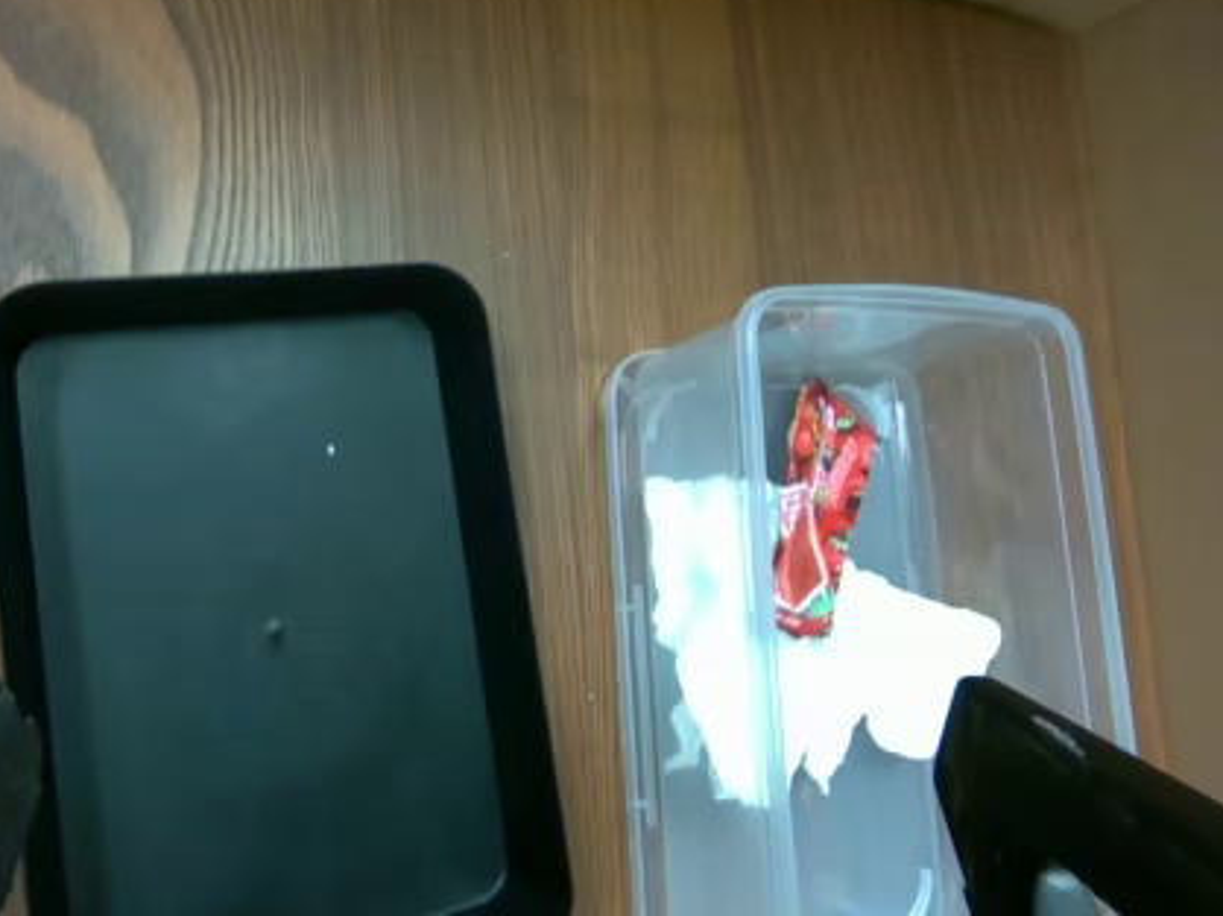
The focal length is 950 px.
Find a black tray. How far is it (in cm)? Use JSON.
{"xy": [261, 566], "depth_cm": 37.4}
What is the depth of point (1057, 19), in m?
0.59
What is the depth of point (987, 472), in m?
0.47
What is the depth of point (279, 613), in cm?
37.4
